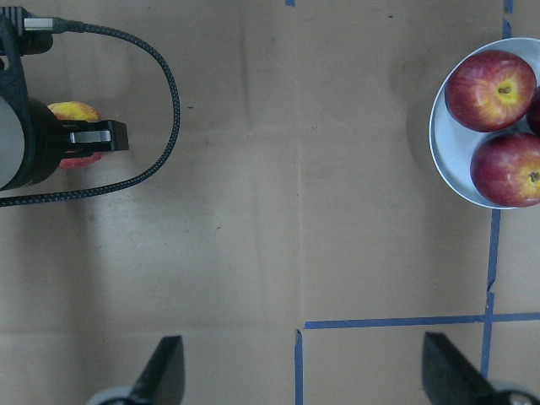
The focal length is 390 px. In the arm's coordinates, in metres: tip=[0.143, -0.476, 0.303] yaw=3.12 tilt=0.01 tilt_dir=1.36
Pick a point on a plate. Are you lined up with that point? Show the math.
Plate: pixel (454, 143)
Going straight down, the gripper lands at: (282, 221)
Gap right in the image ≈ 0.192 m
Gap up in the image ≈ 0.088 m
Image right, in the arm's axes = (cos(yaw), sin(yaw)) = (cos(3.12), sin(3.12)) = (-1.000, 0.022)
Image up, in the arm's axes = (-sin(yaw), cos(yaw)) = (-0.022, -1.000)
Move = gap right × image right + gap up × image up = 0.192 × (-1.000, 0.022) + 0.088 × (-0.022, -1.000) = (-0.194, -0.084) m
Target = tip + move = (0.143, -0.476) + (-0.194, -0.084) = (-0.051, -0.560) m
Length of the move = √((-0.194)² + (-0.084)²) = 0.211 m
Lined up (within 0.02 m)? 0.211 ≥ 0.02, so no
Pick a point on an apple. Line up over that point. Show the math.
Apple: pixel (490, 89)
Going straight down, the gripper lands at: (282, 221)
Gap right in the image ≈ 0.195 m
Gap up in the image ≈ 0.135 m
Image right, in the arm's axes = (cos(yaw), sin(yaw)) = (cos(3.12), sin(3.12)) = (-1.000, 0.022)
Image up, in the arm's axes = (-sin(yaw), cos(yaw)) = (-0.022, -1.000)
Move = gap right × image right + gap up × image up = 0.195 × (-1.000, 0.022) + 0.135 × (-0.022, -1.000) = (-0.198, -0.131) m
Target = tip + move = (0.143, -0.476) + (-0.198, -0.131) = (-0.055, -0.607) m
Length of the move = √((-0.198)² + (-0.131)²) = 0.237 m
Lined up already (within 0.02 m)? 0.237 ≥ 0.02, so no
